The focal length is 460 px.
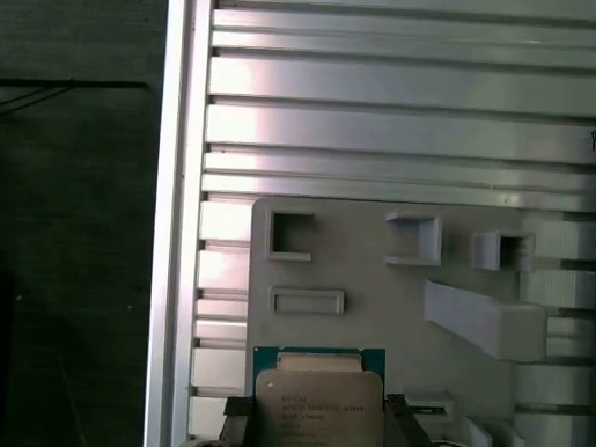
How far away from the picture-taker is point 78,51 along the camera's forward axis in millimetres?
1253

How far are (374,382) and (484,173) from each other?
0.28 meters

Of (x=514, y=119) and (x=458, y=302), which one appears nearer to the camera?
(x=458, y=302)

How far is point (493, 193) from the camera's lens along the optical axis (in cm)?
37.9

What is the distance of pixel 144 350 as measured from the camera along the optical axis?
1203 mm

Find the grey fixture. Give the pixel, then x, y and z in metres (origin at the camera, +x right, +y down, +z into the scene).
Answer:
(363, 265), at (0.053, 0.034, 0.369)

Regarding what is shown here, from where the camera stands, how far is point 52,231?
122.1 cm

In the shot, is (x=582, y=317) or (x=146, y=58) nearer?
(x=582, y=317)

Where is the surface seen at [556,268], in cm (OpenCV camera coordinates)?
(21.2, 3.7, 37.8)

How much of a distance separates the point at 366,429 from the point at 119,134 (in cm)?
123.7

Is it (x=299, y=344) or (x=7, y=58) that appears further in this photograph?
(x=7, y=58)

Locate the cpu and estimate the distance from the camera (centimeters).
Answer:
(317,422), 14.9 centimeters

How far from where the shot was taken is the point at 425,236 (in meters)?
0.35

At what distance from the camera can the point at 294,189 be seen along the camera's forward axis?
1.240 ft

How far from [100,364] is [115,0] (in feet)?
3.24

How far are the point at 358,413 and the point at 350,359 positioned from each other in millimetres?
19

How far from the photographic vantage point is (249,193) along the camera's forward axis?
0.38 m

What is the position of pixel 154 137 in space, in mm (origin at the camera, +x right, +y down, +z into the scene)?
(-386, -231, 1234)

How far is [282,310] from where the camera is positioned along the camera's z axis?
0.36 m
